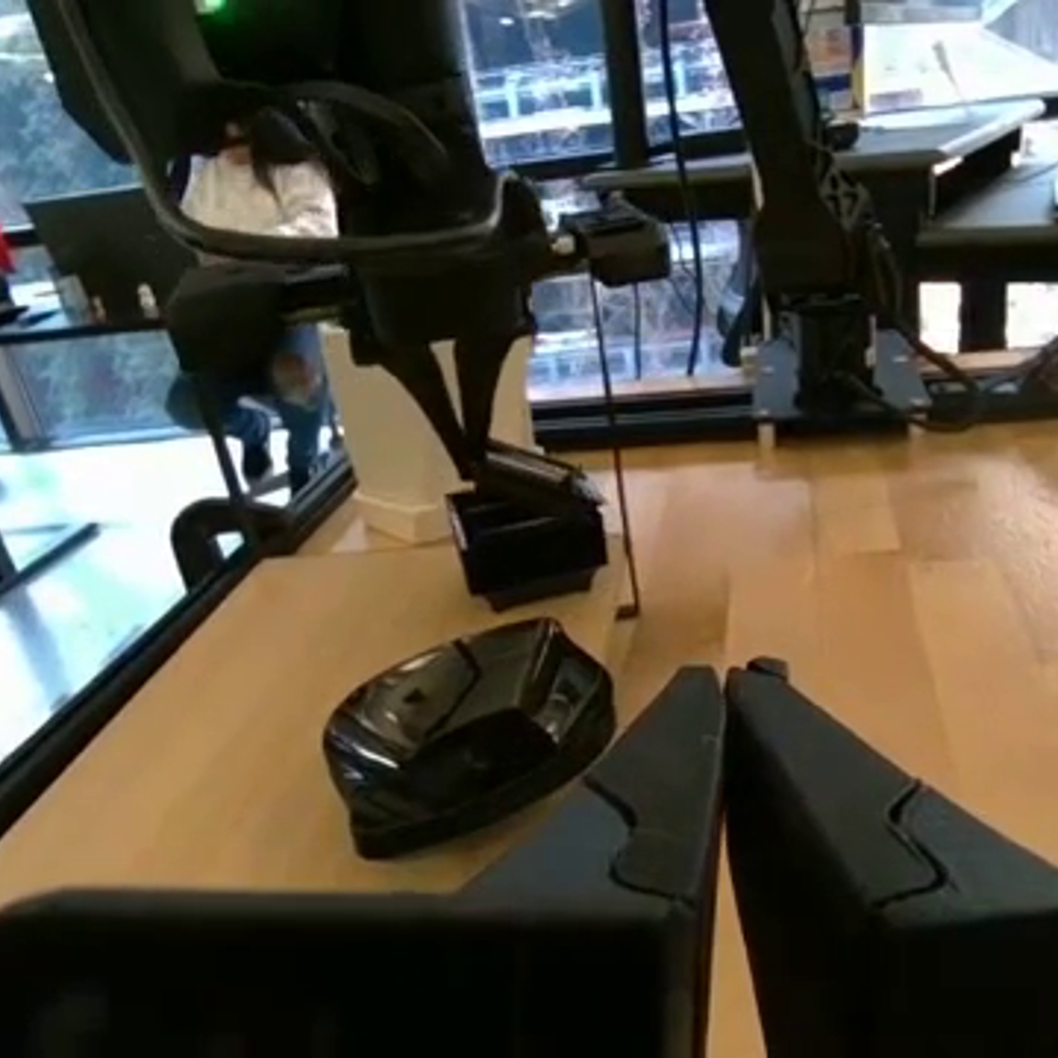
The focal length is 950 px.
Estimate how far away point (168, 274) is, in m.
2.048
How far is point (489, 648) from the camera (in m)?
0.364
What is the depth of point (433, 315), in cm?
35.1
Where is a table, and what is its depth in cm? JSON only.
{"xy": [789, 603], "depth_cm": 49.2}
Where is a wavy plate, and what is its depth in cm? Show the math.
Location: (471, 730)
Opposite edges: (335, 783), (610, 680)
Apparent span = √((610 − 335)² + (783 − 680)²) = 294 px
True span ≈ 10.5 cm
Depth = focal length × true span ÷ apparent span = 950 × 10.5 ÷ 294 = 33.9 cm
